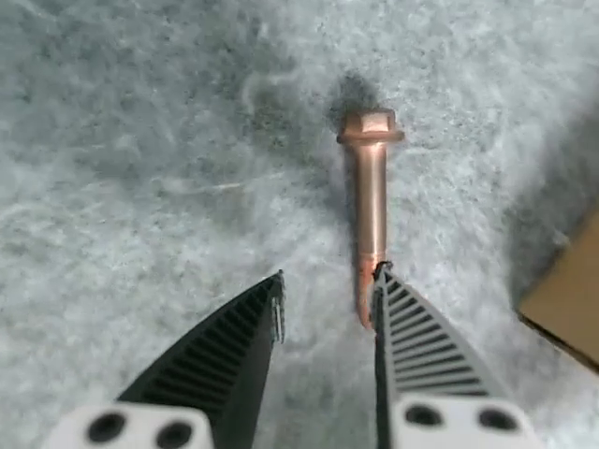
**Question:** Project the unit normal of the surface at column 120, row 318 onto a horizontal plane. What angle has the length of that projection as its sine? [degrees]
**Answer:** about 0°

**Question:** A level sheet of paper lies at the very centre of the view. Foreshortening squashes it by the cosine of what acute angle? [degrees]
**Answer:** about 16°

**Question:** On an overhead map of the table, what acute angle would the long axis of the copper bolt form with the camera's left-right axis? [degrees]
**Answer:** about 87°

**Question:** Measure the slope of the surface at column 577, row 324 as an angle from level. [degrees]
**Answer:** about 90°

